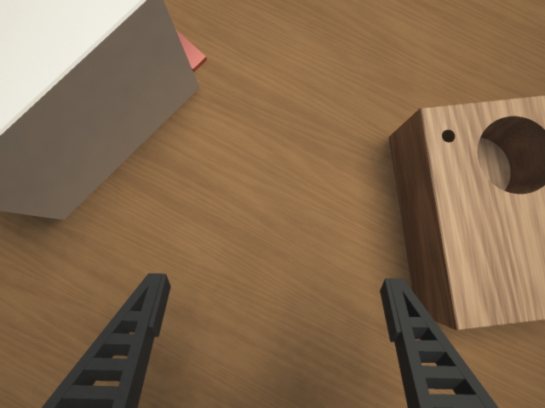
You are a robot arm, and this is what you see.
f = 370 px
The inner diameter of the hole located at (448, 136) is 0.6cm.
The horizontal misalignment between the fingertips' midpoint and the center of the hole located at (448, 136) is 9.2cm.
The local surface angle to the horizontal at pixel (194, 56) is 0°.
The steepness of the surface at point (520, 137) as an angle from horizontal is 90°.
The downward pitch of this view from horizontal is 83°.
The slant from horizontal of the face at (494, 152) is 0°.
